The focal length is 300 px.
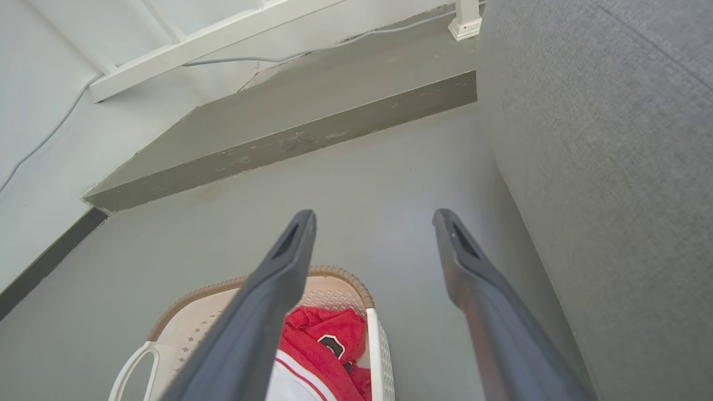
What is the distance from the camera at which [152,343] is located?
1.153 feet

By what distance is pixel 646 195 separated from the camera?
5.40 inches

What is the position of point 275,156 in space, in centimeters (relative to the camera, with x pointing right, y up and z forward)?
(-18.3, 10.0, 67.7)

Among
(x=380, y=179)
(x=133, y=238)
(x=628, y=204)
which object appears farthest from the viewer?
(x=133, y=238)

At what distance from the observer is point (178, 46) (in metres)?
0.60

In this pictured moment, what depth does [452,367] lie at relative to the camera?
35.0 cm

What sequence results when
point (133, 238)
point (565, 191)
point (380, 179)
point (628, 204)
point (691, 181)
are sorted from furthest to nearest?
1. point (133, 238)
2. point (380, 179)
3. point (565, 191)
4. point (628, 204)
5. point (691, 181)

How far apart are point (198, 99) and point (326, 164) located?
1.597 ft

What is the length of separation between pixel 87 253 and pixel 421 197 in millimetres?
818

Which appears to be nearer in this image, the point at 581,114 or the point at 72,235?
the point at 581,114

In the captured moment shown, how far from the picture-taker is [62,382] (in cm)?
52.4

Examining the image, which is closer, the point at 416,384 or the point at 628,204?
the point at 628,204

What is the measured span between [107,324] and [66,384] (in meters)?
0.11

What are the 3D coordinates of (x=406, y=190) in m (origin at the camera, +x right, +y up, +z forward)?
(0.088, 0.017, 0.522)

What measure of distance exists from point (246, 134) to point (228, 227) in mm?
209

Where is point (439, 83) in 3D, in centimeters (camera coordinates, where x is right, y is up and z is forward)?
(15.8, 22.3, 55.8)

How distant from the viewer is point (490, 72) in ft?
1.04

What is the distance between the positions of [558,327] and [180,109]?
3.139 ft

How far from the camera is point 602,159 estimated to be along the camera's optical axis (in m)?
0.16

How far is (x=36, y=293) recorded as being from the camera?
0.71 m

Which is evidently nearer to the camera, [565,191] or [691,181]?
[691,181]

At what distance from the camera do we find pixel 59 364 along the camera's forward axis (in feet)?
1.82

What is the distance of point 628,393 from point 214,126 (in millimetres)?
824
